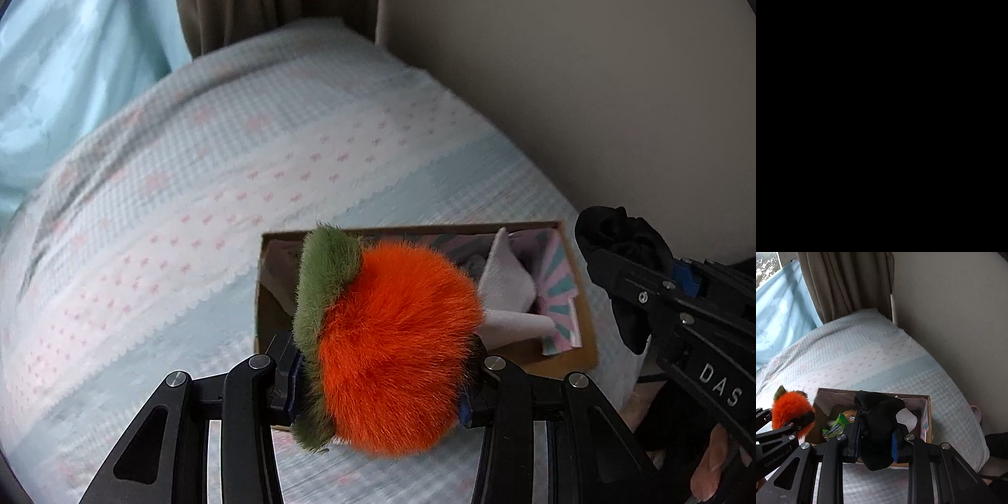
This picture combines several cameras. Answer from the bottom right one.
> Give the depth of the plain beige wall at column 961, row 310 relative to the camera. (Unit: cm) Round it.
34 centimeters
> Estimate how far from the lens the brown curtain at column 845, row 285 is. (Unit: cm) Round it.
59 centimeters
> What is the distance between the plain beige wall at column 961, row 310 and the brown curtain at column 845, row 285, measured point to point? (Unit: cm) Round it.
70 centimeters
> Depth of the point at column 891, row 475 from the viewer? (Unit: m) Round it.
0.25 meters
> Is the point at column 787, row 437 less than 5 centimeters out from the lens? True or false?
false
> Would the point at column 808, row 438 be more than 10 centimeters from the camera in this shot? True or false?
true
